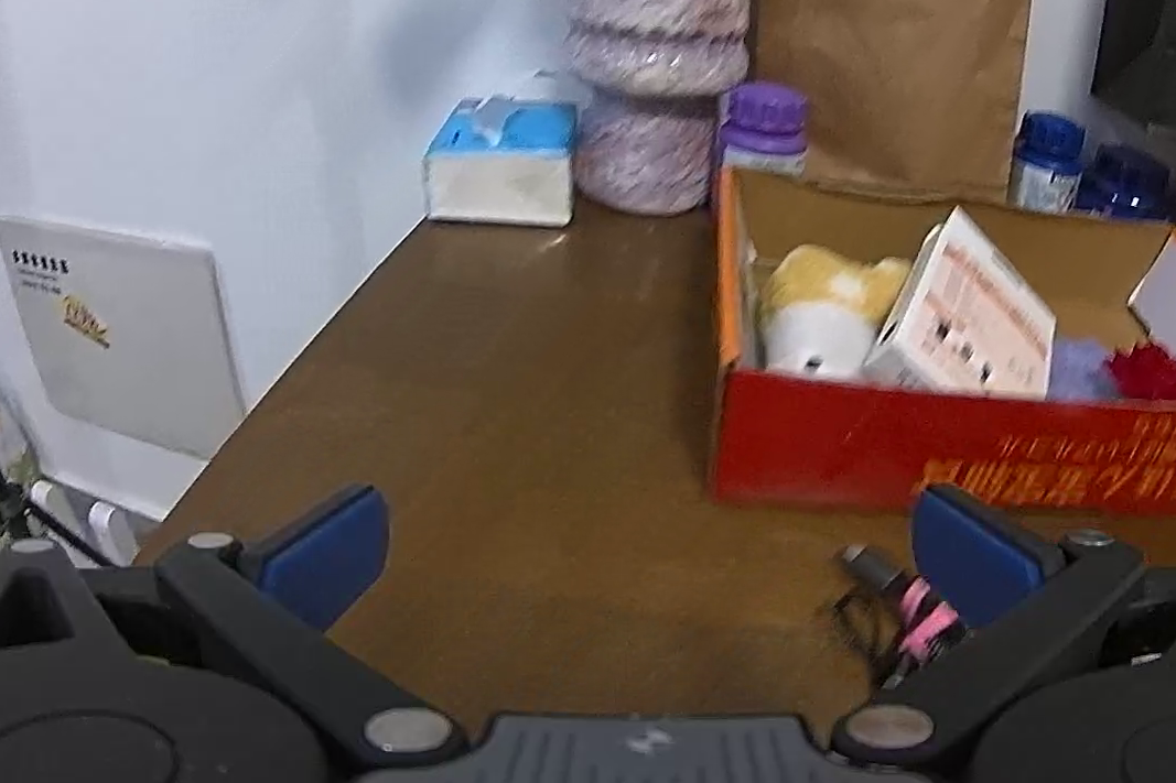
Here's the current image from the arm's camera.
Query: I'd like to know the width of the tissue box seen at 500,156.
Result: 10.4 cm
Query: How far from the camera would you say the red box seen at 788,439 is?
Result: 32.6 cm
